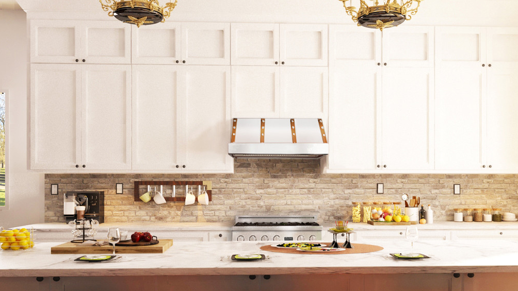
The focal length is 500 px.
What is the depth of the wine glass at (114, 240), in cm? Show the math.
Edge pixels: (112, 228), (115, 254)
Real span ≈ 14.9 cm
Span in the image = sqrt((115 - 112)^2 + (254 - 228)^2) = 26 px
Depth = focal length * real span / span in the image = 500 * 14.9 / 26 = 286.5 cm
